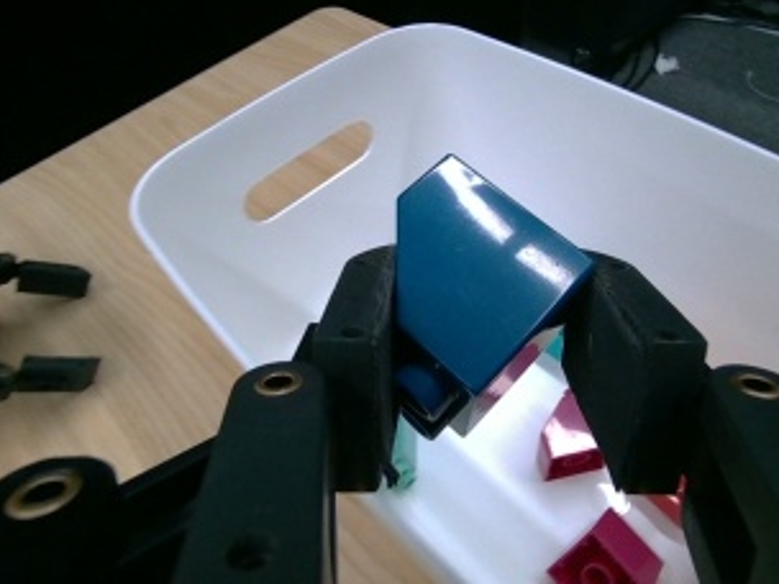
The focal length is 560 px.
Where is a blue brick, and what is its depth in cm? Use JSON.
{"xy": [477, 270], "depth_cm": 9.4}
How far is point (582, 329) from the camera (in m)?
0.095
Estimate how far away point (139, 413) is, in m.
0.327
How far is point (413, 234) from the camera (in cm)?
9.8
